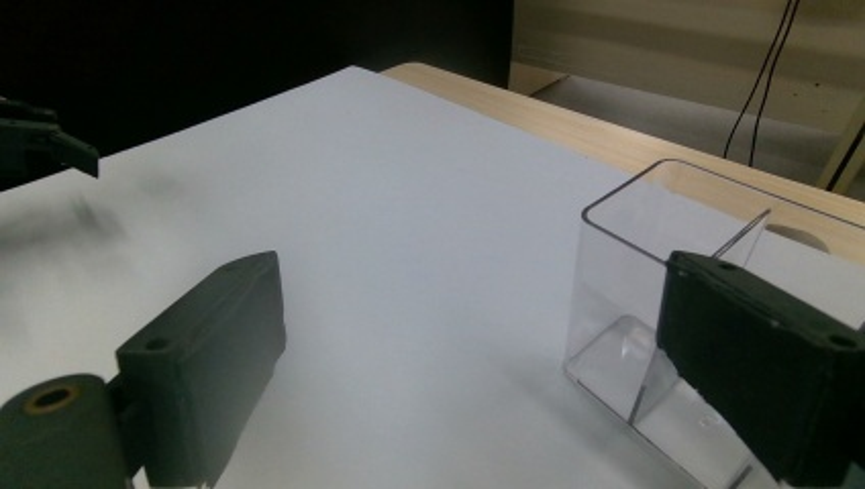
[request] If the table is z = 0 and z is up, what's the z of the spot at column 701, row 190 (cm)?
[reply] approximately 9.2 cm
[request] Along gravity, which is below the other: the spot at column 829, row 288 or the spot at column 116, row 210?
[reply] the spot at column 116, row 210
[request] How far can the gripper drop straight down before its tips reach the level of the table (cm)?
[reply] approximately 12.7 cm
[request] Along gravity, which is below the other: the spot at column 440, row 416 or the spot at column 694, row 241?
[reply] the spot at column 440, row 416
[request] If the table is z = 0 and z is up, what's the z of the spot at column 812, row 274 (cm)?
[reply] approximately 7.5 cm
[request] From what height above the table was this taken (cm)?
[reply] approximately 20.6 cm
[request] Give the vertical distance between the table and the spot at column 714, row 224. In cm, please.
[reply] approximately 8.0 cm
